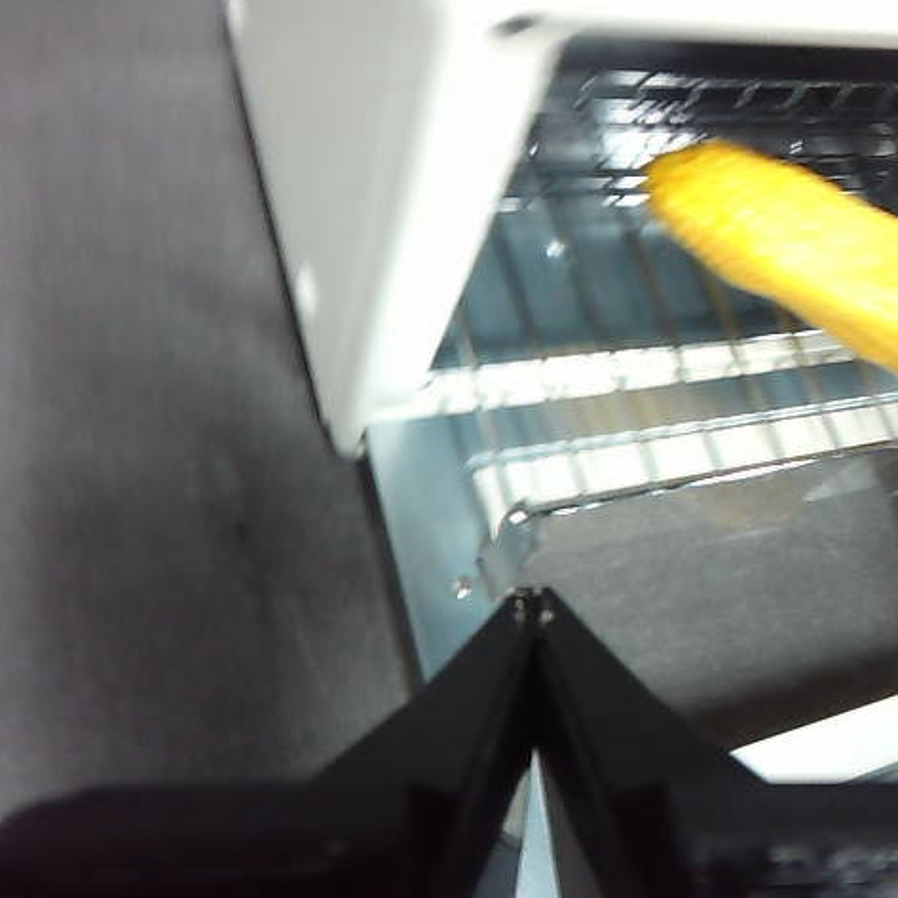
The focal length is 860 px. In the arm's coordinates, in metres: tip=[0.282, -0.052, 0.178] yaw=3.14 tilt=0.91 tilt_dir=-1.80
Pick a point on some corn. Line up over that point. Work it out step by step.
Corn: pixel (843, 270)
Going straight down, the gripper lands at: (382, 808)
Error right in the image ≈ 0.098 m
Error up in the image ≈ 0.121 m
Image right, in the arm's axes = (cos(yaw), sin(yaw)) = (cos(3.14), sin(3.14)) = (-1.000, 0.002)
Image up, in the arm's axes = (-sin(yaw), cos(yaw)) = (-0.002, -1.000)
Move = error right × image right + error up × image up = 0.098 × (-1.000, 0.002) + 0.121 × (-0.002, -1.000) = (-0.098, -0.121) m
New position = tip + move = (0.282, -0.052) + (-0.098, -0.121) = (0.184, -0.173) m
Length of the move = √((-0.098)² + (-0.121)²) = 0.156 m
Already lined up (within 0.02 m)? 0.156 ≥ 0.02, so no
